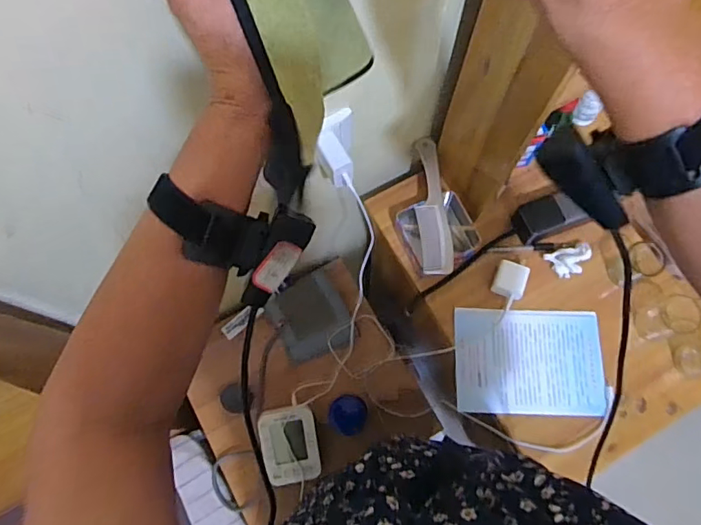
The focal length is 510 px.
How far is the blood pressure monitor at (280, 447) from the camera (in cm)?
92.3
